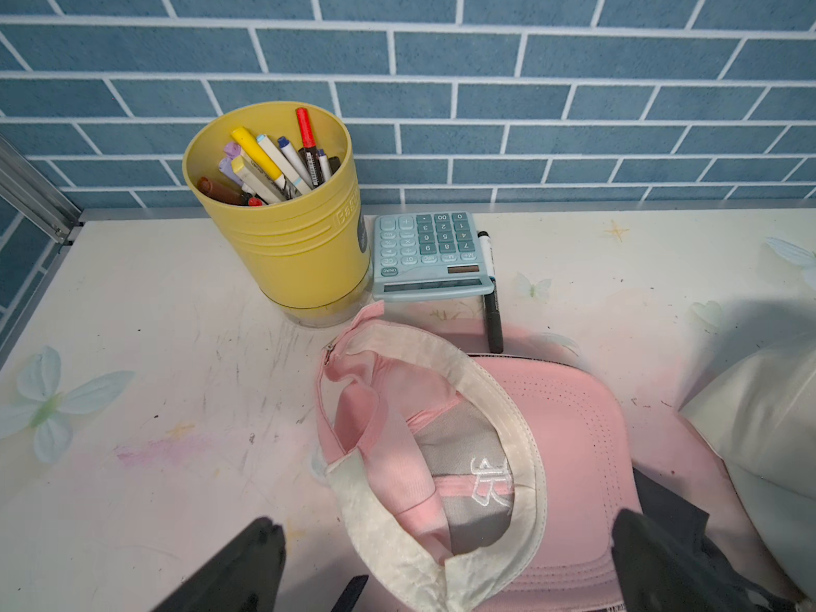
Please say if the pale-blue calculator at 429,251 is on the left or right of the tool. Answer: left
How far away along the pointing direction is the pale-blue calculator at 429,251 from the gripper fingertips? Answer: approximately 0.312 m
